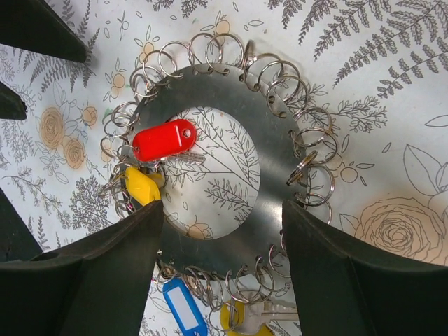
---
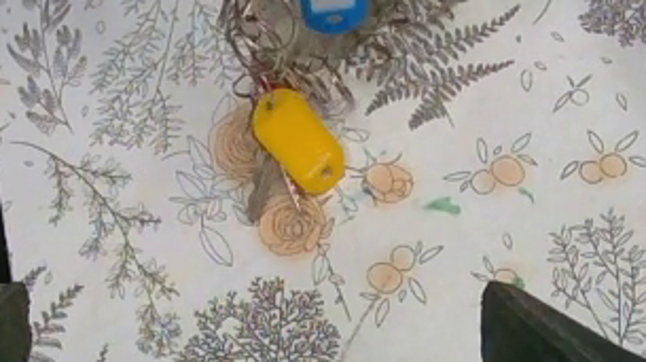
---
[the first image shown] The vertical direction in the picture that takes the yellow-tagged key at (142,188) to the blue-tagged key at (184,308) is down.
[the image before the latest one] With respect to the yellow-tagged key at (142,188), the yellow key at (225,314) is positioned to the right in the frame.
